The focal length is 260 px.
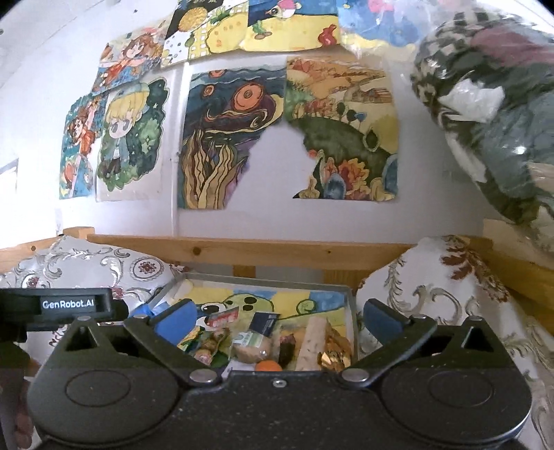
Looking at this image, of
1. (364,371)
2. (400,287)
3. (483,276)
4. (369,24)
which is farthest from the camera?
(369,24)

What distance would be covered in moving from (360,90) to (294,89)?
0.529ft

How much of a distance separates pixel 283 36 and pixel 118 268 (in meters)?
0.685

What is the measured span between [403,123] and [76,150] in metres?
1.020

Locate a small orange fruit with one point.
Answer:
[269,366]

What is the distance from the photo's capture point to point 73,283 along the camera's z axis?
1.251 feet

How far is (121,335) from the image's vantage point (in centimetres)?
7.0

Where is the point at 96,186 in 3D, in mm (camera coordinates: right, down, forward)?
(-579, -166, 657)

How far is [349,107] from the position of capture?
540mm

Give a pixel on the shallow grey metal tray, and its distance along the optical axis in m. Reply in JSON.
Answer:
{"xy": [350, 313], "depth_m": 0.422}

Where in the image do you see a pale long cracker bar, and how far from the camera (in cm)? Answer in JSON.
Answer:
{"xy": [313, 340], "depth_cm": 34.4}

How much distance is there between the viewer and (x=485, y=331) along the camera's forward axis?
0.204 feet

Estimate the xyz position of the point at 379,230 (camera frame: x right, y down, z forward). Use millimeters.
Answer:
(231, -19, 572)

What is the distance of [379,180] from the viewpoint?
1.829 feet

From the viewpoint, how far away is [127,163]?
24.88 inches

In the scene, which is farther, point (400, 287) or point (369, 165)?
point (369, 165)

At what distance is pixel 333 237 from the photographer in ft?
1.932

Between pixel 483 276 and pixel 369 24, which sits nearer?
pixel 483 276

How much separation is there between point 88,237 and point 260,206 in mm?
524

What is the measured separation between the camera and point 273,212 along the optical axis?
600 mm
